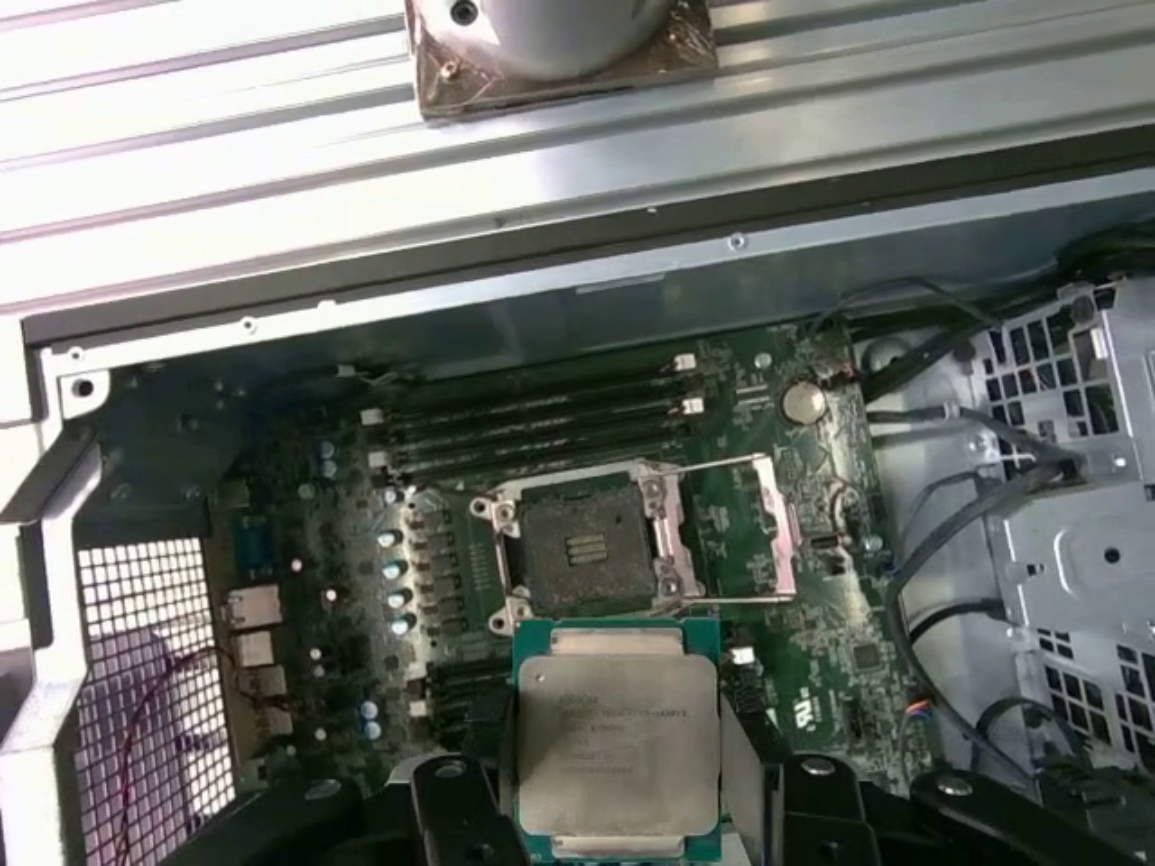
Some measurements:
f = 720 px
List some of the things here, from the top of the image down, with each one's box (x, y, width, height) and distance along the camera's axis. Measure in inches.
1. black cable: [1056, 218, 99, 63], 10.8 in
2. black cable: [846, 271, 213, 70], 13.0 in
3. black cable: [807, 276, 193, 58], 12.9 in
4. black cable: [863, 280, 193, 124], 13.8 in
5. green computer motherboard: [218, 325, 695, 463], 13.5 in
6. black cable: [866, 406, 215, 56], 11.9 in
7. black cable: [910, 599, 97, 45], 13.3 in
8. black cable: [114, 644, 146, 222], 9.1 in
9. black cable: [969, 696, 123, 76], 12.6 in

